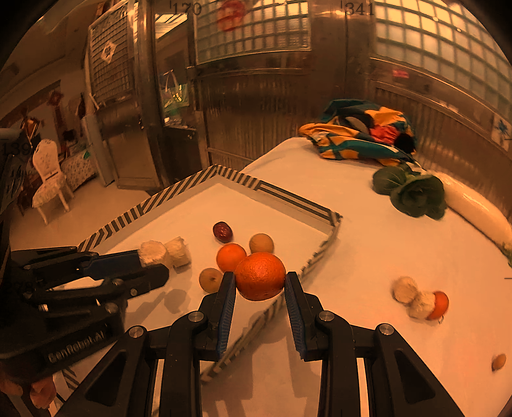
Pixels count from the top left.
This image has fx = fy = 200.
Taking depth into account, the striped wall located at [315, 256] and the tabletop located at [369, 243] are 104 mm apart.
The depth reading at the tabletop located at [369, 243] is 228 mm.
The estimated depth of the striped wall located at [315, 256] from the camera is 178 mm.
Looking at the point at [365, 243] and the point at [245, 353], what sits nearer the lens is the point at [245, 353].
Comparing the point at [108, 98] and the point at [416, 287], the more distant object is the point at [108, 98].
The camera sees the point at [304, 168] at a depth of 397 mm.
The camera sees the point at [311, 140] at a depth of 471 mm.
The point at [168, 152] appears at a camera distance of 1736 mm.
